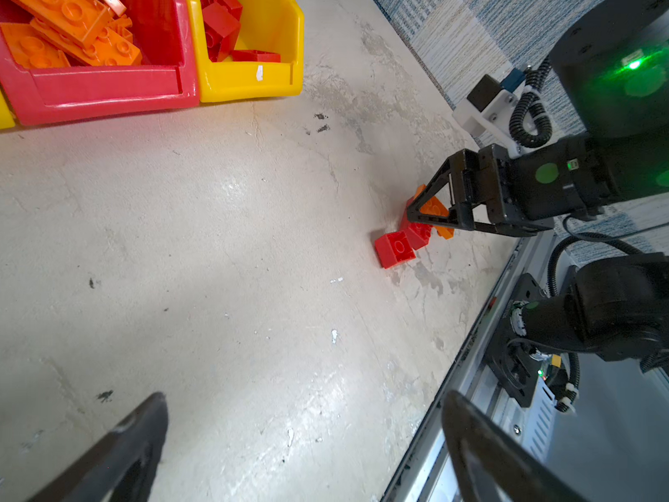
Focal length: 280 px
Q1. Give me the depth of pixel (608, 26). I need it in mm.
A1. 174 millimeters.

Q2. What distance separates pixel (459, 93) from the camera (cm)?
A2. 61.8 centimeters.

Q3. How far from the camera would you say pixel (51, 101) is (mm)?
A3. 157 millimeters.

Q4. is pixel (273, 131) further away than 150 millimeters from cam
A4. Yes.

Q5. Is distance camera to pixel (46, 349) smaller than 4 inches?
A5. No.

